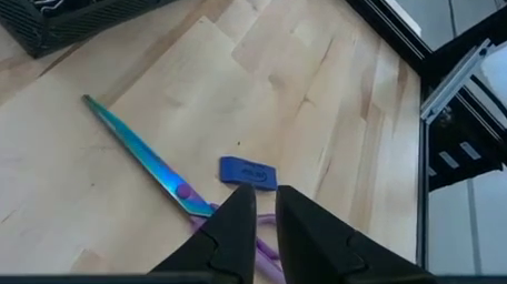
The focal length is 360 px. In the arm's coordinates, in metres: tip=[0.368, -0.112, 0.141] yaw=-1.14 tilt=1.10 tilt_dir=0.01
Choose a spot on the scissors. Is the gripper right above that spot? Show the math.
Scissors: at (200, 210)
Spot straight below the gripper: (103, 279)
Gap right in the picture: about 0.052 m
Gap up in the picture: about 0.051 m
Picture right, in the arm's axes = (cos(yaw), sin(yaw)) = (cos(-1.14), sin(-1.14)) = (0.418, -0.909)
Picture up, in the arm's axes = (-sin(yaw), cos(yaw)) = (0.909, 0.418)
Move = gap right * picture right + gap up * picture up = 0.052 * (0.418, -0.909) + 0.051 * (0.909, 0.418) = (0.068, -0.026) m
New position = tip + move = (0.368, -0.112) + (0.068, -0.026) = (0.436, -0.138) m
Distance to move = sqrt(0.068^2 + (-0.026)^2) = 0.073 m
Lined up (within 0.02 m)? 0.073 >= 0.02, so no
